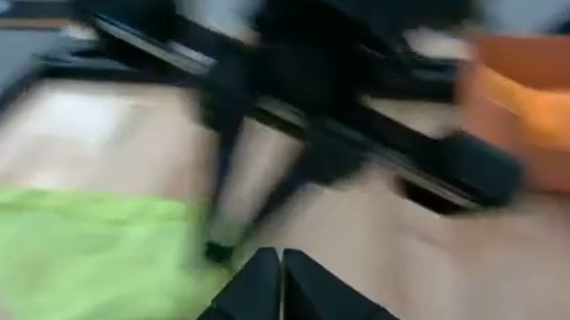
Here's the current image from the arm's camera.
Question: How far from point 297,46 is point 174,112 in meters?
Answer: 0.342

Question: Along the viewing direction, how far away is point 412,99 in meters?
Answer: 0.510

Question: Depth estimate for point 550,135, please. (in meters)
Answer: 0.396

